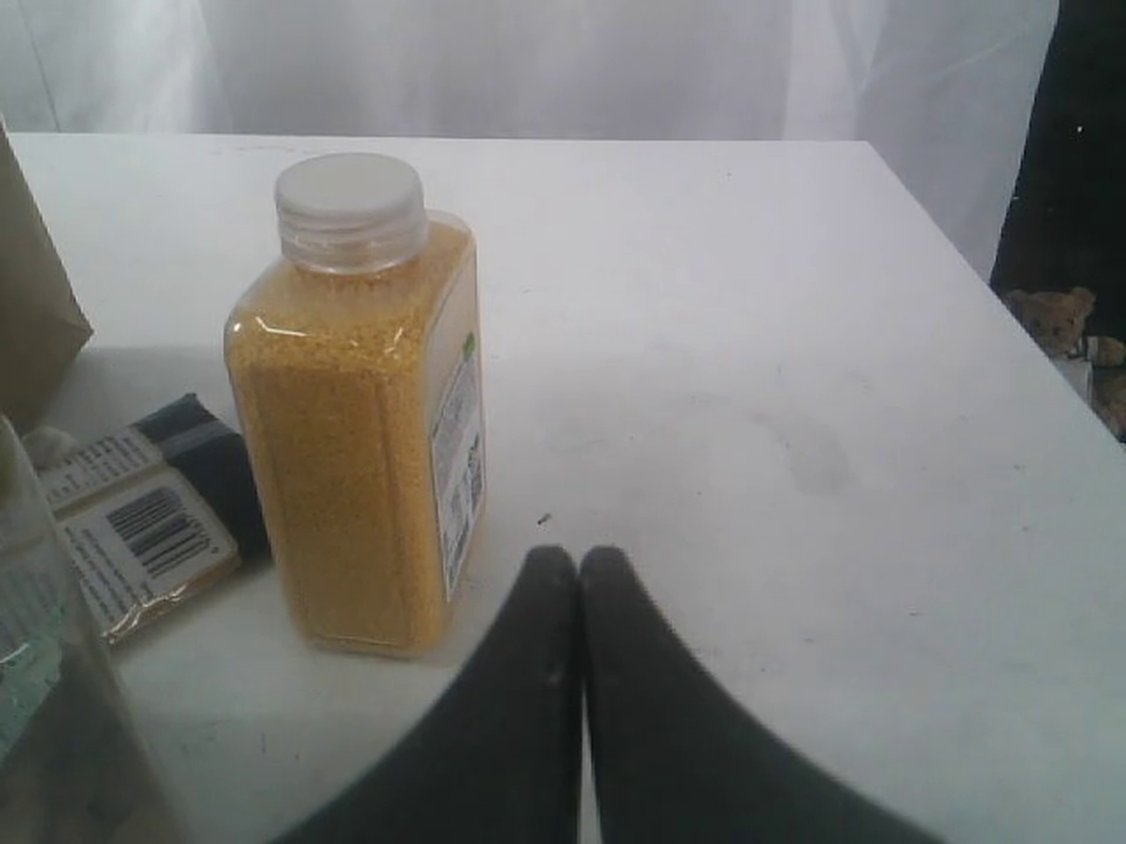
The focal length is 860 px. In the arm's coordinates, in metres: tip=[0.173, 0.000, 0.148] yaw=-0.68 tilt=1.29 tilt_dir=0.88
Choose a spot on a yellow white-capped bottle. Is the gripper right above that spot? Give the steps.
Yellow white-capped bottle: at (354, 442)
Spot straight below the gripper: below the picture
Error right in the picture ~ -0.056 m
Error up in the picture ~ 0.110 m
Picture right, in the arm's axes = (cos(yaw), sin(yaw)) = (cos(-0.68), sin(-0.68)) = (0.778, -0.629)
Picture up, in the arm's axes = (-sin(yaw), cos(yaw)) = (0.629, 0.778)
Move = error right * picture right + error up * picture up = -0.056 * (0.778, -0.629) + 0.110 * (0.629, 0.778) = (0.026, 0.121) m
Target = tip + move = (0.173, 0.000) + (0.026, 0.121) = (0.199, 0.121) m
Length of the move = sqrt(0.026**2 + 0.121**2) = 0.124 m
Lined up (within 0.02 m)? 0.124 >= 0.02, so no
